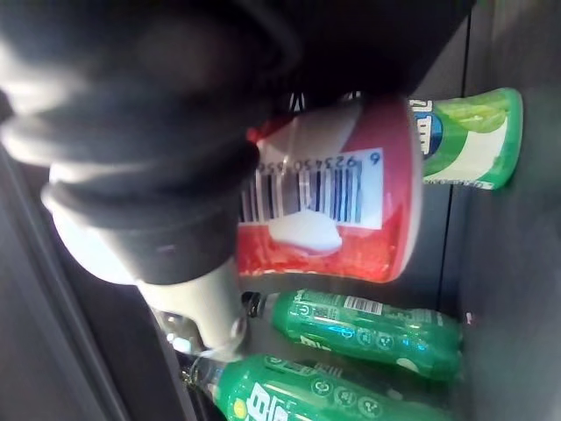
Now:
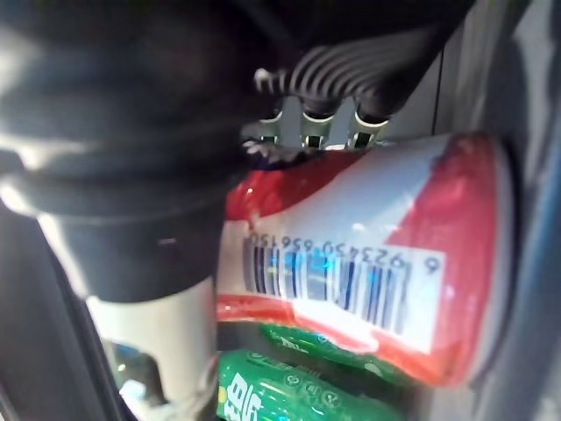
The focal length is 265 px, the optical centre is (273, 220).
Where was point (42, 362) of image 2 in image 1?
[32, 382]
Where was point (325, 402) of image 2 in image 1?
[363, 410]
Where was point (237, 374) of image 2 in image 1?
[257, 384]
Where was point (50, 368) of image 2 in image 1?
[42, 388]
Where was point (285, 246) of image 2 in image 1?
moved
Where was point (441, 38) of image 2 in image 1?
on the gripper
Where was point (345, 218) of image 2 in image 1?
moved
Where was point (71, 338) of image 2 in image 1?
[63, 353]
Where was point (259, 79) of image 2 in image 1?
on the gripper
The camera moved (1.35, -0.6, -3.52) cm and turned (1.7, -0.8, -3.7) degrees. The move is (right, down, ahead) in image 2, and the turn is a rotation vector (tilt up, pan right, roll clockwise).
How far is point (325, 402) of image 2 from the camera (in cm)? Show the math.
In image 1: (363, 410)
Lens distortion: small
With the camera's turn undone = (363, 410) rotated by (-1.7, 0.8, 3.7) degrees = (356, 429)
Parallax in x = 356 - 325 = 31 px
Pixels from centre = 356 - 273 = 83 px
Depth = (focal length * move right - pixels from centre * move ahead) / parallax = (265 * 1.35 - 83 * (-3.52)) / 31 = (357.75 - (-292.16)) / 31 = 649.91 / 31 = 21.0 cm
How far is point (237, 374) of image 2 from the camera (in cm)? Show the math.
In image 1: (257, 384)
Lens distortion: small
With the camera's turn undone = (257, 384) rotated by (-1.7, 0.8, 3.7) degrees = (249, 394)
Parallax in y = 394 - 374 = 20 px
Pixels from centre = 394 - 220 = 174 px
Depth = (focal length * move down - pixels from centre * move ahead) / parallax = (265 * (-0.6) - 174 * (-3.52)) / 20 = (-159 - (-612.48)) / 20 = 453.48 / 20 = 22.7 cm
